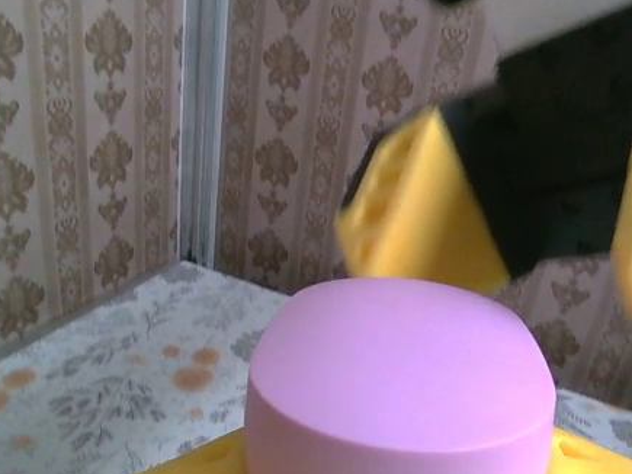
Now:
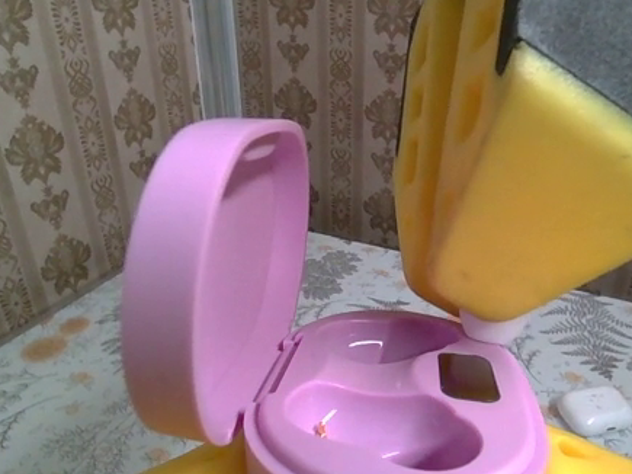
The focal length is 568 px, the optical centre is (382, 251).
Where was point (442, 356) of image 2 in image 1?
out of view
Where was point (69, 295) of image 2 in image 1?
[14, 341]
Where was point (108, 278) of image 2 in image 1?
[59, 324]
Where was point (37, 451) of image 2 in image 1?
out of view
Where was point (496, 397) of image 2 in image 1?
out of view
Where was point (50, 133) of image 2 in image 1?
[20, 170]
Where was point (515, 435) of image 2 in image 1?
moved
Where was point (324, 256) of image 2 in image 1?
hidden
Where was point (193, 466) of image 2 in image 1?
on the gripper
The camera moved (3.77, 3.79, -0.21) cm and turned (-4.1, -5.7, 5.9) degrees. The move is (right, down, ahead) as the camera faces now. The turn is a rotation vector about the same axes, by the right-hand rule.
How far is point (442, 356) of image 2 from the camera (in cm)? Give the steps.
Same point in image 1: out of view, so can't triangulate
Depth by eye: about 9.0 cm
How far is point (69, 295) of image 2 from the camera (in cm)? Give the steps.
Same point in image 1: (14, 341)
Lens distortion: small
With the camera's turn undone = (14, 341) rotated by (4.1, 5.7, -5.9) degrees = (101, 328)
Disparity in y = 328 - 295 = 33 px
Pixels from centre = 328 - 251 = 77 px
Depth = (focal length * move down - pixels from centre * move ahead) / disparity = (568 * 3.79 - 77 * (-0.21)) / 33 = (2152.72 - (-16.17)) / 33 = 2168.89 / 33 = 65.7 cm
